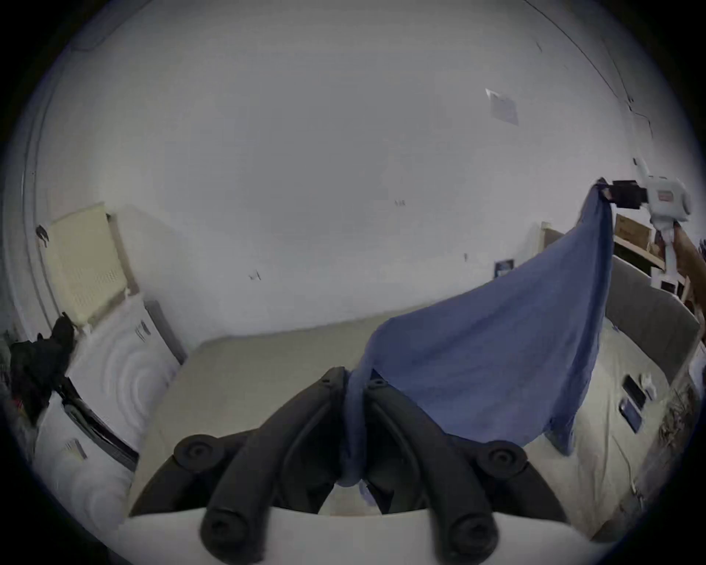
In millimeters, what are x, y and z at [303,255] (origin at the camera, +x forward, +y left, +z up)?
(811, 198, 111)

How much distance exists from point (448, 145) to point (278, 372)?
44.43 inches

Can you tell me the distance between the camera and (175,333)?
2.849 ft

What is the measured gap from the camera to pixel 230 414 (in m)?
0.499

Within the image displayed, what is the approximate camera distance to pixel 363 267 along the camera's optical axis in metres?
0.872

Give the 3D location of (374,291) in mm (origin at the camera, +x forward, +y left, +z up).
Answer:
(923, -96, -35)

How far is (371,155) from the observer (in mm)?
687

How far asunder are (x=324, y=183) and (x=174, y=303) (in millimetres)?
929

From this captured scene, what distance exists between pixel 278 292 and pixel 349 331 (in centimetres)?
34.6

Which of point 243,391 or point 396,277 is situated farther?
point 396,277

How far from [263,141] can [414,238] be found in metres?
0.718

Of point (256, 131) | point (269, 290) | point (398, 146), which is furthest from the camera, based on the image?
point (269, 290)

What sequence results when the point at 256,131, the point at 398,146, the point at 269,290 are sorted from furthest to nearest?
the point at 269,290 > the point at 398,146 > the point at 256,131

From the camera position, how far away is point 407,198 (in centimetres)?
77.8

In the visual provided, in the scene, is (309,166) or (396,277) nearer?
(309,166)

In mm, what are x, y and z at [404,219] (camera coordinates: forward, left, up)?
(813, -210, 260)

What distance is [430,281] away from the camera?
0.951 meters

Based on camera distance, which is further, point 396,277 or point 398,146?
point 396,277

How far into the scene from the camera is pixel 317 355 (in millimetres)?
742

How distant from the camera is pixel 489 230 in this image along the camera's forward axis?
895 millimetres

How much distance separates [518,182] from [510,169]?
92mm

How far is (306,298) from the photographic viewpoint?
890 mm

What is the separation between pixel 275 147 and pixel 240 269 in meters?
0.504
